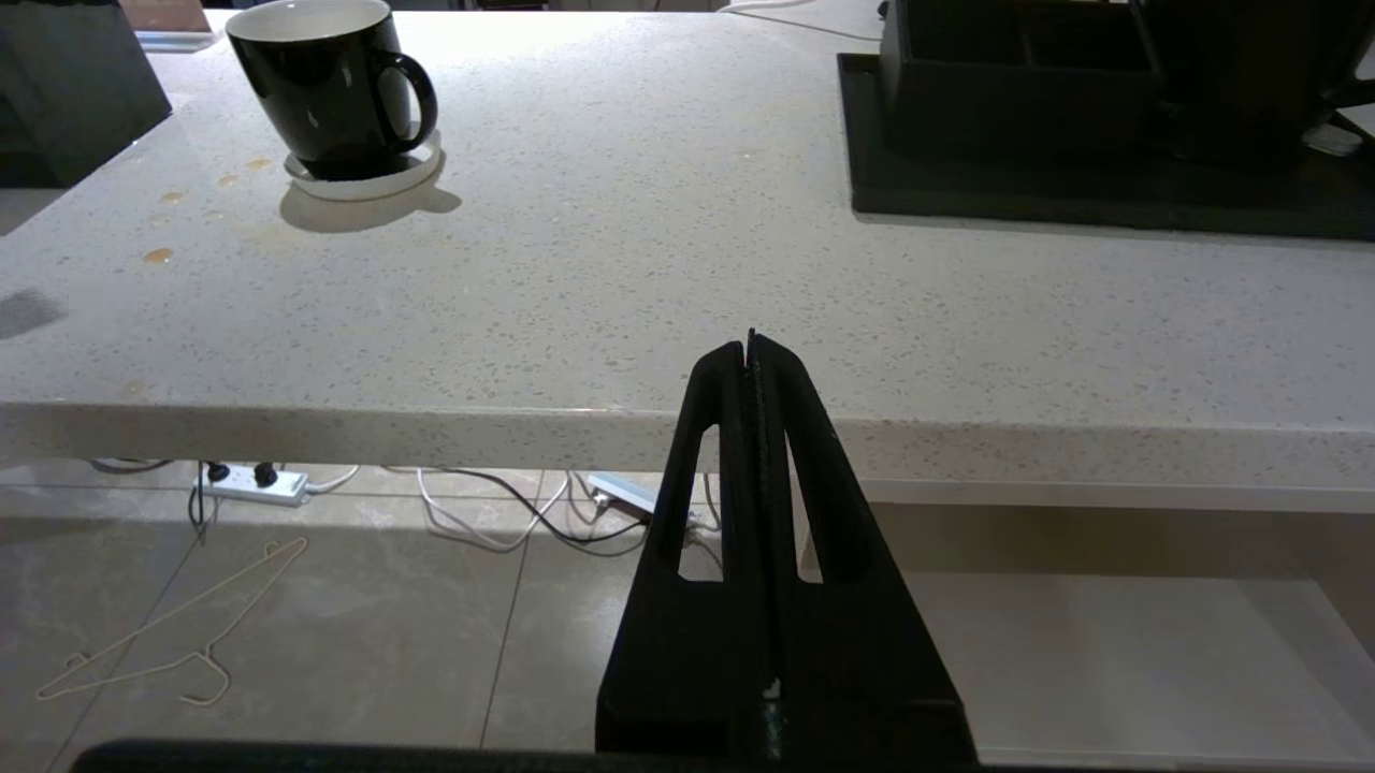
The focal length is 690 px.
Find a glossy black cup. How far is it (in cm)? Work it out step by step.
Location: (317, 46)
Endpoints: (270, 119), (399, 47)
Span in pixels = √((399 - 270)² + (119 - 47)²) = 148 px
Actual span ≈ 8.7 cm
Depth = focal length · actual span / span in pixels = 690 · 8.7 / 148 = 40.6 cm
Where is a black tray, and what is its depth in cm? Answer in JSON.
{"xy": [1139, 191], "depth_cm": 39.3}
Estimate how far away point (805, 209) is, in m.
0.40
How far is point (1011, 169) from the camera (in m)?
0.41
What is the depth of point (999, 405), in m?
0.28
